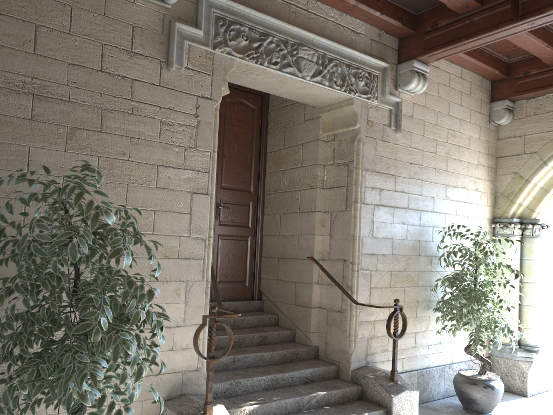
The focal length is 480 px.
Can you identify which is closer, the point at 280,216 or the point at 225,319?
the point at 225,319

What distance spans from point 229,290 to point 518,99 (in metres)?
3.45

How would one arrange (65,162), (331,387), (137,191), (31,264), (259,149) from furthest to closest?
(259,149) > (331,387) > (137,191) > (65,162) > (31,264)

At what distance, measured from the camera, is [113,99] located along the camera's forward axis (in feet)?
8.71

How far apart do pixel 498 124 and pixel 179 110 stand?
3.61m

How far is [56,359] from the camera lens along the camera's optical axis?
1.74m

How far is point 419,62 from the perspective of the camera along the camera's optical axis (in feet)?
13.1

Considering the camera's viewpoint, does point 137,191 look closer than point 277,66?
Yes

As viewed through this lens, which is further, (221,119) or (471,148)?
(471,148)

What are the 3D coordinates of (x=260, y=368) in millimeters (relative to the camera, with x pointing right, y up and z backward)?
(-124, -1046, -3603)

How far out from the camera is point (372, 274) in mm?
3900

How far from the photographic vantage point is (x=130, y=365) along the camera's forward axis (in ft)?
6.11

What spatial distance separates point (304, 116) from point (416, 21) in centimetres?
120

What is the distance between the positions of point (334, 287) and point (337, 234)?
43 centimetres

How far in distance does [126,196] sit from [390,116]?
7.80 ft

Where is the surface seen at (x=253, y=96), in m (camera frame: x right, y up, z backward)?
(-0.23, 1.29, -4.64)

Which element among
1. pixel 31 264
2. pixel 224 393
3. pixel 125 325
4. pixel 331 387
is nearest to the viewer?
pixel 125 325

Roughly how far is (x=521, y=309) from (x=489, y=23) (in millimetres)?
2863

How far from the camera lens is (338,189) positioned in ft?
13.1

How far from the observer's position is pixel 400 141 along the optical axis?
4.12 m

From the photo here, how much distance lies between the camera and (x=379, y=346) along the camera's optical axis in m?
3.95

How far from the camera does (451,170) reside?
4.57 m

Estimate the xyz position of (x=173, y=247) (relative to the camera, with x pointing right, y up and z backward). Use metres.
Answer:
(-0.62, -0.10, -2.86)
